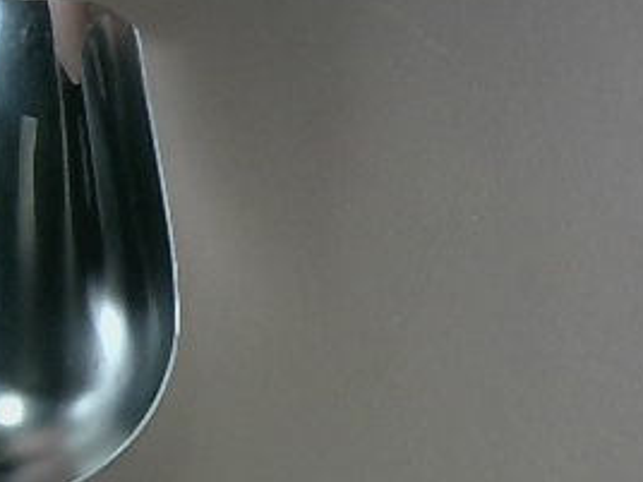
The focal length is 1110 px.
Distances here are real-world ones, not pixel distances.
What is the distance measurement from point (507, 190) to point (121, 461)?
14.7 cm

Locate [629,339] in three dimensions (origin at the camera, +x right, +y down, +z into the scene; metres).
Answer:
(0.098, 0.031, 0.346)

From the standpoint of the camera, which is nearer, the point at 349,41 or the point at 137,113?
the point at 137,113

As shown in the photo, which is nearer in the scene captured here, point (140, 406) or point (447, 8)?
point (140, 406)

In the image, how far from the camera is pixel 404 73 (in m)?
0.351

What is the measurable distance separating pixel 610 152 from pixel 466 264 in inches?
2.29

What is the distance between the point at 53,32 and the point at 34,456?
124mm

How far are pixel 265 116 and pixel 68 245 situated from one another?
0.231 feet

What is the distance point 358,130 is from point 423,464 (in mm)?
107

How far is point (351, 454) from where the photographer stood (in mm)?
348

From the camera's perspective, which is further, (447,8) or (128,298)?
(447,8)

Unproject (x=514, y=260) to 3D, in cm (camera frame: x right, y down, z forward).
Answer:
(6.1, 0.6, 34.8)

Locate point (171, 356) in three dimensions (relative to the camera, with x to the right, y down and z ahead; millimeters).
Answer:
(-41, 32, 310)

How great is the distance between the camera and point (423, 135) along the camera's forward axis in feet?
1.149

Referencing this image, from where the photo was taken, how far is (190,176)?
353mm

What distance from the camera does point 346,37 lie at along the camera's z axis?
0.352 meters

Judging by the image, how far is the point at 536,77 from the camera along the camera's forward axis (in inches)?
13.75

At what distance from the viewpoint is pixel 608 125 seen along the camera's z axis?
348mm

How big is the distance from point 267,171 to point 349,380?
0.070 meters

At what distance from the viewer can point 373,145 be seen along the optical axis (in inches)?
13.80

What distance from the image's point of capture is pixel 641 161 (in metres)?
0.347
